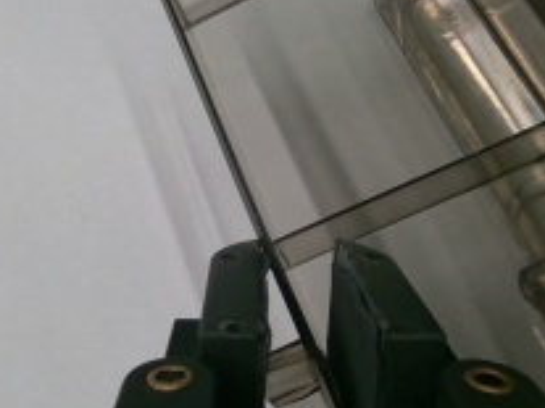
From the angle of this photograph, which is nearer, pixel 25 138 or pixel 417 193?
pixel 417 193

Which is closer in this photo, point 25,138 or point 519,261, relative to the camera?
point 519,261

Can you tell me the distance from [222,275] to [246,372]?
0.070 ft

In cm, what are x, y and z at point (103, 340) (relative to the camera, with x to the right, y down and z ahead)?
(-4.9, 4.0, 16.0)

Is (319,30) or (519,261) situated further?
(319,30)

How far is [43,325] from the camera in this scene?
165mm

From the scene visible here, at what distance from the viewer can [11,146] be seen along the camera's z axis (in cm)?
19.2

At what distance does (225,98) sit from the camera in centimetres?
18.5

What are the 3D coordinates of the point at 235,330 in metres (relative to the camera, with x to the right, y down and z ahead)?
(-0.005, 0.017, 0.075)

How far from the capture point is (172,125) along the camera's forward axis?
18.5cm

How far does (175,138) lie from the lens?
0.183m

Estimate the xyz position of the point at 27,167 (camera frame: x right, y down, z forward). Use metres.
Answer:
(-0.082, -0.012, 0.188)

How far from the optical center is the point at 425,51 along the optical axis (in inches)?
6.95

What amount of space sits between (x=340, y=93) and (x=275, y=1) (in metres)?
0.043

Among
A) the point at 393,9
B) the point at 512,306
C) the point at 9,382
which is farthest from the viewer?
the point at 393,9

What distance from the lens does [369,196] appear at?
0.538 feet

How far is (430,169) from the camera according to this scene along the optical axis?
0.538ft

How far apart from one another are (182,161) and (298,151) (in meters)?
0.036

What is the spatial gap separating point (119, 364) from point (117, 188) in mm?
55

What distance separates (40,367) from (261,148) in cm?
9.2

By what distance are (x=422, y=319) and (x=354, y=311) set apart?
12mm

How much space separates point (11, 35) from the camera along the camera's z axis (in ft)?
0.693

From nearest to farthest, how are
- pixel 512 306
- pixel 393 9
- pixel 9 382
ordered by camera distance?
pixel 512 306
pixel 9 382
pixel 393 9
